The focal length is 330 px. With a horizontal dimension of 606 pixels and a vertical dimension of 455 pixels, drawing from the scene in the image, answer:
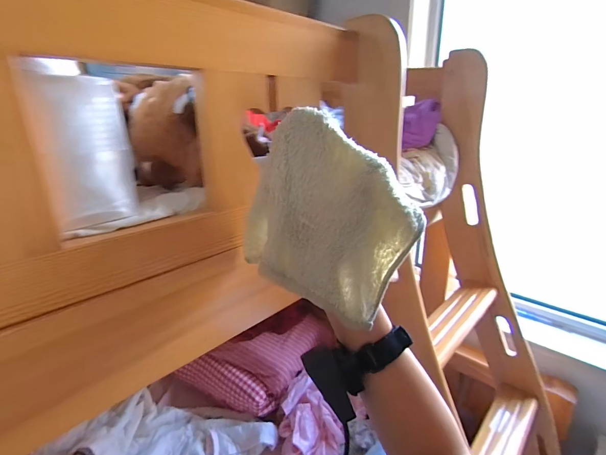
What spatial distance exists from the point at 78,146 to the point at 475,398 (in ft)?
3.90

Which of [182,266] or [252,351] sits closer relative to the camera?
[182,266]

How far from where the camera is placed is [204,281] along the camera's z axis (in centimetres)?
38.7

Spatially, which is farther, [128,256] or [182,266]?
[182,266]

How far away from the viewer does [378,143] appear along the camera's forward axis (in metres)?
0.49

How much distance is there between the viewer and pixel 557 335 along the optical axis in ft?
3.30

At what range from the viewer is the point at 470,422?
105.3cm

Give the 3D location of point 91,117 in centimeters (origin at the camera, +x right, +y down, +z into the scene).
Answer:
(-17.8, -9.2, 27.8)

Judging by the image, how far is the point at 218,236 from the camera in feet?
1.24

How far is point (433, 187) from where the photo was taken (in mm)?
671

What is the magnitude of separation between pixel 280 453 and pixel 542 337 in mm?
936

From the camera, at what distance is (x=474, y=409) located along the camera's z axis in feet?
3.37

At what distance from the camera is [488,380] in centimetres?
95.2

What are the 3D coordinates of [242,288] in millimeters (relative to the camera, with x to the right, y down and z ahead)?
(-75, 75, 410)

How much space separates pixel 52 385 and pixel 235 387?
39.43 inches

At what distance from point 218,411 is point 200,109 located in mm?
1247

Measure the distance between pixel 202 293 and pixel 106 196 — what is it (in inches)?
5.89

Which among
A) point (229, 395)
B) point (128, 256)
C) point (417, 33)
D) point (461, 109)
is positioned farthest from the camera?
point (229, 395)

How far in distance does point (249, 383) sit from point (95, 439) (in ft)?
1.63

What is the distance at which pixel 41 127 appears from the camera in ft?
0.82

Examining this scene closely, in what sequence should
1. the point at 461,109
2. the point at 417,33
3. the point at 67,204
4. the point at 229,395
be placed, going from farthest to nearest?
the point at 229,395
the point at 417,33
the point at 461,109
the point at 67,204

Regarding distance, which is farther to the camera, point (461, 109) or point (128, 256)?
point (461, 109)

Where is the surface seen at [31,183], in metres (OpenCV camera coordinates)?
(-0.201, -0.033, 0.245)
